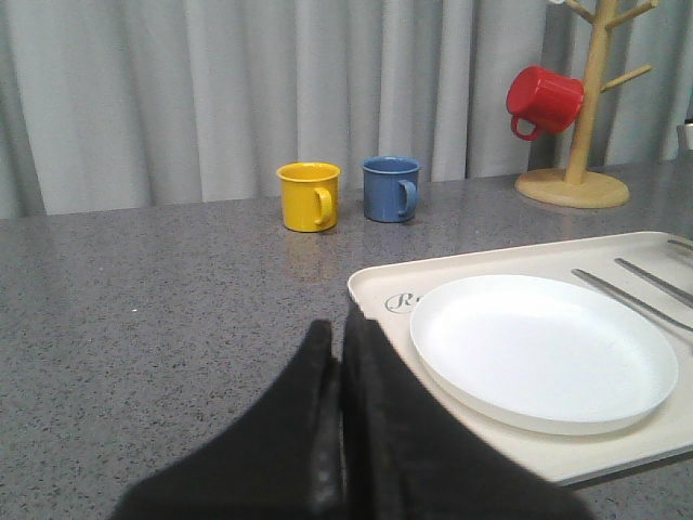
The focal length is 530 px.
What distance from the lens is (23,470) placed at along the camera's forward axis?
310 millimetres

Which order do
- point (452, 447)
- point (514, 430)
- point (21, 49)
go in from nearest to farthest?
point (452, 447), point (514, 430), point (21, 49)

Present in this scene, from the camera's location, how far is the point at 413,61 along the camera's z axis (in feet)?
2.495

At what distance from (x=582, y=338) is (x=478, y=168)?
48.0 centimetres

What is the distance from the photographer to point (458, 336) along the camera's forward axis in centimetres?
42.6

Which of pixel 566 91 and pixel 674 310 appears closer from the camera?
pixel 674 310

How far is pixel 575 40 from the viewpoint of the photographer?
0.805m

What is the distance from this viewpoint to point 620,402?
35.2 centimetres

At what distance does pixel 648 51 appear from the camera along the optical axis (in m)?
0.838

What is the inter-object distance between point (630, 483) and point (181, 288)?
39.6cm

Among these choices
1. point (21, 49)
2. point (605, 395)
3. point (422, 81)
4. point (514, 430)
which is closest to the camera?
point (514, 430)

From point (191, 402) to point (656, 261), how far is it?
47.6 centimetres

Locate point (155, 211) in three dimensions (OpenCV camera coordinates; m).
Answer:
(-0.260, -0.033, 0.721)

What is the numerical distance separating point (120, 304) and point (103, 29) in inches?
13.90

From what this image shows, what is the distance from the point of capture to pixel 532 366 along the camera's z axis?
39.0cm

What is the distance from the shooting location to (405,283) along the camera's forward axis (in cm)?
51.6

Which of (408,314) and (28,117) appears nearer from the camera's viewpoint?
(408,314)

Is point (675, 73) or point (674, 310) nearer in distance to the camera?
point (674, 310)

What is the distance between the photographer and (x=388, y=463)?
69 mm

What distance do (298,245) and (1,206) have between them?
0.400 meters

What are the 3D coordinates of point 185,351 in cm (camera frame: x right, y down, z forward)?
(-12.7, 9.1, 41.8)

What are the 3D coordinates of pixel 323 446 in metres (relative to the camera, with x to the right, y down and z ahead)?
(-0.004, 0.031, 0.079)

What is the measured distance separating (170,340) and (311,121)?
0.412 meters
